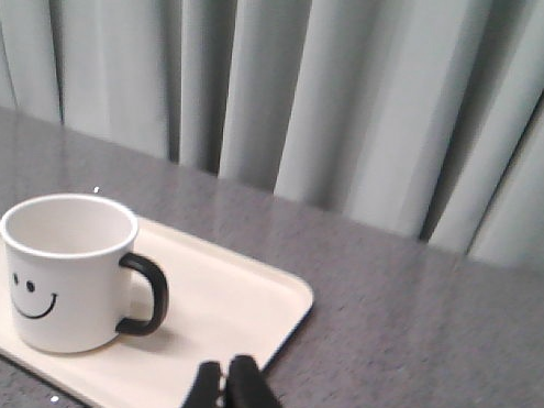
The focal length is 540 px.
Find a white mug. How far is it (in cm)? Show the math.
Position in the image: (68, 242)
Endpoints: (74, 193), (96, 345)
Size in pixels = √((96 − 74)² + (345 − 193)²) = 154 px
Physical size ≈ 12.0 cm
Distance = focal length × physical size / size in pixels = 540 × 12.0 / 154 = 42.1 cm
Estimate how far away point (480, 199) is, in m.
0.58
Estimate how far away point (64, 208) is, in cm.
42.2
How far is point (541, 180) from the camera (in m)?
0.55
